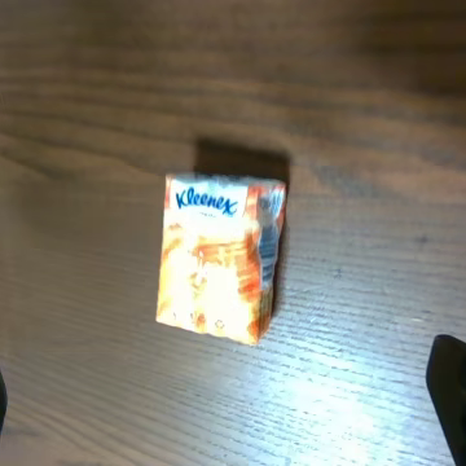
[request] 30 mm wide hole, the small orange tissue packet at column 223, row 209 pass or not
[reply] no
